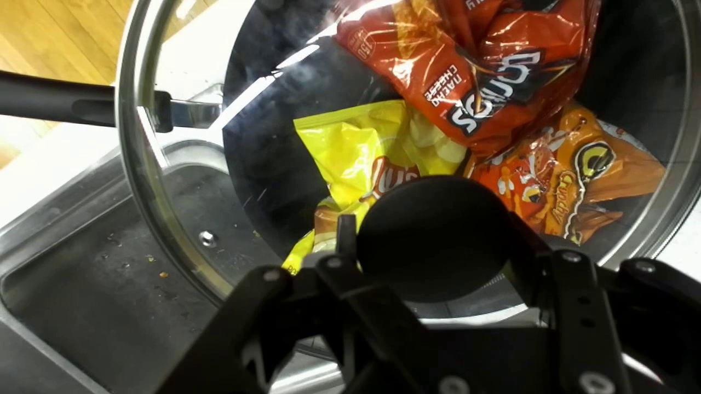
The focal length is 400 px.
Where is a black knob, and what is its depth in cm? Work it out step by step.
Pixel: (432, 236)
Edges: (431, 177), (438, 301)
Apparent size = √((438 - 431)² + (301 - 177)²) = 124 px
Real size ≈ 4.9 cm
Distance from the camera = focal length · real size / apparent size = 400 · 4.9 / 124 = 15.8 cm
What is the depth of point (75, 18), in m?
1.201
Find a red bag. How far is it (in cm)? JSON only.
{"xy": [482, 71], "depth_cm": 22.6}
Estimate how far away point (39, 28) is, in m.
1.222
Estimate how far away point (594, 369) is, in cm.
7.4
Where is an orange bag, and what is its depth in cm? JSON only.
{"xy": [564, 180], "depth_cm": 24.7}
